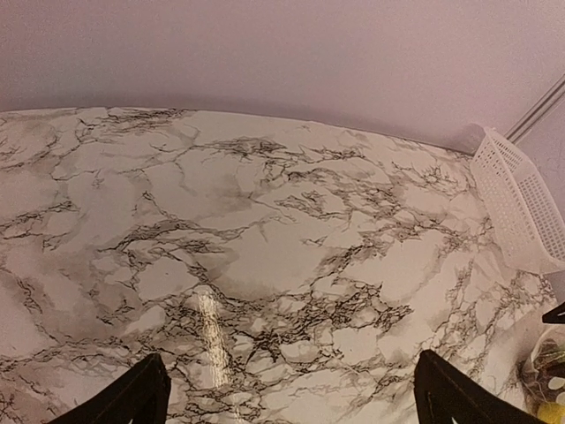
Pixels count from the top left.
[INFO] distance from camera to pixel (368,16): 34 centimetres.
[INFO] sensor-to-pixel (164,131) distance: 35 centimetres.
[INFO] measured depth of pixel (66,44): 25 centimetres.
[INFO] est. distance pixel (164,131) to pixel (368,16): 32 centimetres.
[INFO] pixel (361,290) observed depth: 33 centimetres.
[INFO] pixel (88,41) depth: 26 centimetres.
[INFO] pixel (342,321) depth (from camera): 30 centimetres.
